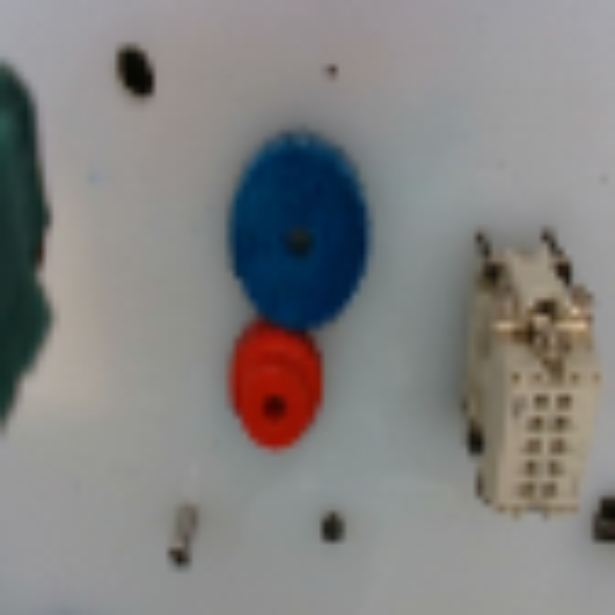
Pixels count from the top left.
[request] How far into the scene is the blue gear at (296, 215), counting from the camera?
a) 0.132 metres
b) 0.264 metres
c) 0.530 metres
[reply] b) 0.264 metres
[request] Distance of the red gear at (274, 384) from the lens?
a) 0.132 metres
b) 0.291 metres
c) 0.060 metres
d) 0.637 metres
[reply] b) 0.291 metres
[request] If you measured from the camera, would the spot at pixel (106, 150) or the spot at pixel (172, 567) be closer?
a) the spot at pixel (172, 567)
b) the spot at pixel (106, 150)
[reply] b) the spot at pixel (106, 150)
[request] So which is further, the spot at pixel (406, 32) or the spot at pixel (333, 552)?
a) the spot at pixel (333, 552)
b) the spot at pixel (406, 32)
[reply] a) the spot at pixel (333, 552)
